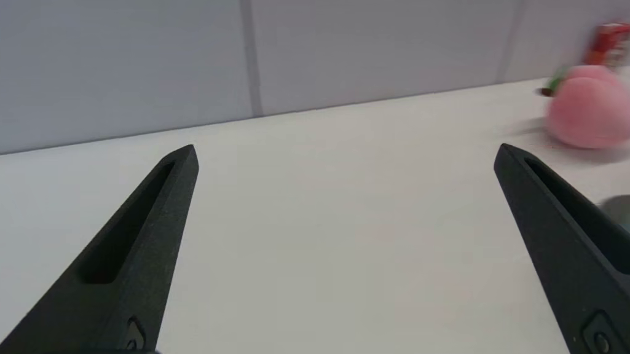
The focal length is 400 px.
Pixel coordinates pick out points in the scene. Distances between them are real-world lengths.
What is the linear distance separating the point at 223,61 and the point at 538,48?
0.51m

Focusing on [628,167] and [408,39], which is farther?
[408,39]

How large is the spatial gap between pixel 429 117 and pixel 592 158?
0.707 ft

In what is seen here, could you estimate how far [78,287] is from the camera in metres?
0.07

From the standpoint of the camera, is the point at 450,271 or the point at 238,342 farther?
the point at 450,271

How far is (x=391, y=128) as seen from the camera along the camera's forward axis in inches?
22.66

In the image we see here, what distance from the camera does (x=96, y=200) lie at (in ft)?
1.54

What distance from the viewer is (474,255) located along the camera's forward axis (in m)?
0.40

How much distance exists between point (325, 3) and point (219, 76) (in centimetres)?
17.6

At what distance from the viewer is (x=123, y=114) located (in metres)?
0.55

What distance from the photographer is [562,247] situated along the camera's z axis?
8.9 cm

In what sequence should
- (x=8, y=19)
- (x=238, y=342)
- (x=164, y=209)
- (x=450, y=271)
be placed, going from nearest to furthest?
(x=164, y=209), (x=238, y=342), (x=450, y=271), (x=8, y=19)

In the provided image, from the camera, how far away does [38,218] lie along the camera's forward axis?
0.45 m

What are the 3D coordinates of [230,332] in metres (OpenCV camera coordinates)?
(-0.071, 0.131, 0.338)

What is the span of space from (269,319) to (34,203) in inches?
13.01

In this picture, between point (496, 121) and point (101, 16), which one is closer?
point (101, 16)

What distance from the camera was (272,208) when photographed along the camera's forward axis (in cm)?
45.1

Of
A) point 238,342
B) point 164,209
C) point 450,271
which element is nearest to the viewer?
point 164,209

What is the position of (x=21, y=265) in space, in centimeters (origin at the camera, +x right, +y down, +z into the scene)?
(-29.4, 8.9, 39.5)

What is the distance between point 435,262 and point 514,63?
444 millimetres

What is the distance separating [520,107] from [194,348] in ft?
1.86

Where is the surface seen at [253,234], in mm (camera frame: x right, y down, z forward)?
(-65, 61, 422)

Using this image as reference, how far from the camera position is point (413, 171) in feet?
1.64
